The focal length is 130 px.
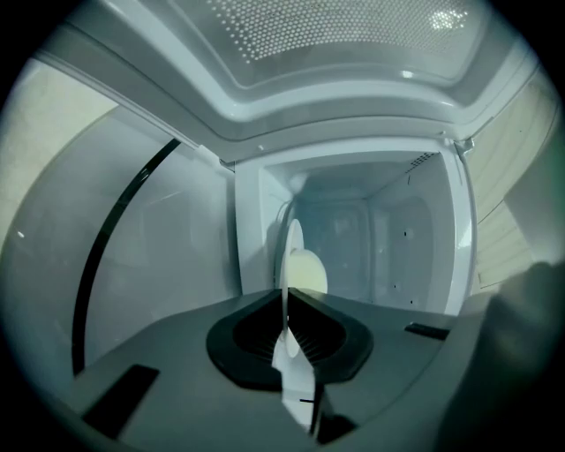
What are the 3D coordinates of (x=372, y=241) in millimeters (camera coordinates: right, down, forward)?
(215, 40, 285)

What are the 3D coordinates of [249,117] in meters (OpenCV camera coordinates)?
(-0.022, -0.069, 0.070)

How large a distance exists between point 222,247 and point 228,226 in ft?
0.083

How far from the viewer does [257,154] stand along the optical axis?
0.110 meters

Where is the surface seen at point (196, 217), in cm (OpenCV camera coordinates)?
(-7.7, -0.7, 10.5)

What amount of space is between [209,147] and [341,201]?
309 millimetres

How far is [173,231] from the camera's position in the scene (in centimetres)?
8.4

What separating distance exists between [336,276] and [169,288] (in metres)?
0.343

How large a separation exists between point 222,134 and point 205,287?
128 mm

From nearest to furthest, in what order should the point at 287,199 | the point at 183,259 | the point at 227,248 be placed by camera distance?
the point at 183,259, the point at 227,248, the point at 287,199

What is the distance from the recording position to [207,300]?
11.0 centimetres

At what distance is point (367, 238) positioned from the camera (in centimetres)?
30.2

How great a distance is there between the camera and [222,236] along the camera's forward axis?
0.135 meters

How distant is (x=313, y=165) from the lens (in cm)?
12.2

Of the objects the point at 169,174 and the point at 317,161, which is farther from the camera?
the point at 317,161

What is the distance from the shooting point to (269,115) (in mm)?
70

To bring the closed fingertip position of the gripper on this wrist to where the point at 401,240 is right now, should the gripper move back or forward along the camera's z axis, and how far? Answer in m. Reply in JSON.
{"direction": "forward", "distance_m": 0.073}

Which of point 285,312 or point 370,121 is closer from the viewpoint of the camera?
point 370,121

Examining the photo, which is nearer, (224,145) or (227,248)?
(224,145)

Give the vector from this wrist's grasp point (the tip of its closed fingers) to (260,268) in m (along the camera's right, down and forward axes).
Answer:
(-0.030, -0.011, 0.014)

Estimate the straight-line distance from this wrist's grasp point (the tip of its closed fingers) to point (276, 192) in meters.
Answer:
0.108

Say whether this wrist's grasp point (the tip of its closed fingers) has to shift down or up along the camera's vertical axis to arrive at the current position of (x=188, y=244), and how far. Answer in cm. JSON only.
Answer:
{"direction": "up", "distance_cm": 3.8}

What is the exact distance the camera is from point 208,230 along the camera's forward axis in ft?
0.385

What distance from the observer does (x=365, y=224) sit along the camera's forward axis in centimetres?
30.5

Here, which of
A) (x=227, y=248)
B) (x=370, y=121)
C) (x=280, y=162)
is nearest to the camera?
(x=370, y=121)

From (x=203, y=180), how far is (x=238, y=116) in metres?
0.071
